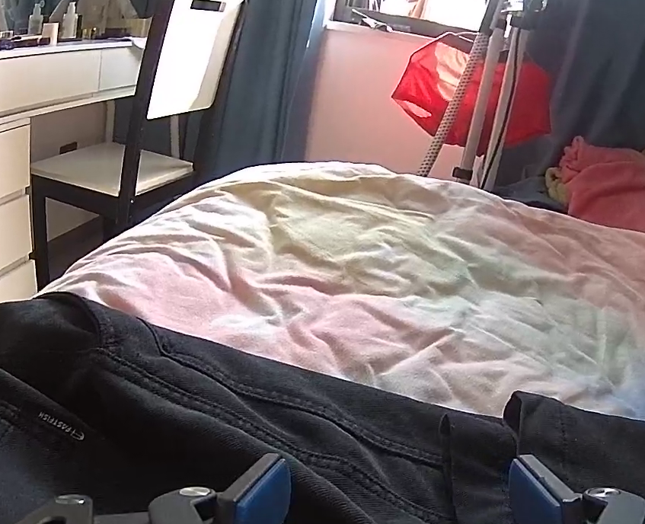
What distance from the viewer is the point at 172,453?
0.824ft

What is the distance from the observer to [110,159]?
1727 mm

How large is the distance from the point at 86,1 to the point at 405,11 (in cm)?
117.4

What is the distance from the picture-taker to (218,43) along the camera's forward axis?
155.7cm

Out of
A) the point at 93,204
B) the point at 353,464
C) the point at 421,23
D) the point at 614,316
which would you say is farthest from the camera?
the point at 421,23

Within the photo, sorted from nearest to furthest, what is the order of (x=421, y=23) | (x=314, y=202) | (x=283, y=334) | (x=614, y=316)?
(x=283, y=334) < (x=614, y=316) < (x=314, y=202) < (x=421, y=23)

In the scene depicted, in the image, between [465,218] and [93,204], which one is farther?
[93,204]

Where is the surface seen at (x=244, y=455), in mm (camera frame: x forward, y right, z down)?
(245, -37, 86)

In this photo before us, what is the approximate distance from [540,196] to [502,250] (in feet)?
3.783

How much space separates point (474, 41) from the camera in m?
1.306

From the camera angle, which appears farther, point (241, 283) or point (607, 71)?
point (607, 71)

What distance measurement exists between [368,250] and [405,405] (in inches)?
10.17

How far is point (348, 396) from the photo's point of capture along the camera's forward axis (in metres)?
0.326

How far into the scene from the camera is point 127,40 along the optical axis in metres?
1.529

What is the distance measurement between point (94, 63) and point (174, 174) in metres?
0.422

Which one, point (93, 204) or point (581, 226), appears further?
point (93, 204)

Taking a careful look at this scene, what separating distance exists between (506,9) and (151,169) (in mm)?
1080

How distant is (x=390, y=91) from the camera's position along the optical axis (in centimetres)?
196.1

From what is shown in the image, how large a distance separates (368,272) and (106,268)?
0.238m

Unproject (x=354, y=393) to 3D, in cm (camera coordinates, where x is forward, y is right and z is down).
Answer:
(32.8, 1.8, 7.7)

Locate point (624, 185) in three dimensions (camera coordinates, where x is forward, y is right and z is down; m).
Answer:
(1.520, 0.887, -0.251)

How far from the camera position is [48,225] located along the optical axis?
1875 mm

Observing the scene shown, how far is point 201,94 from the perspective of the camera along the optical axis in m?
1.604
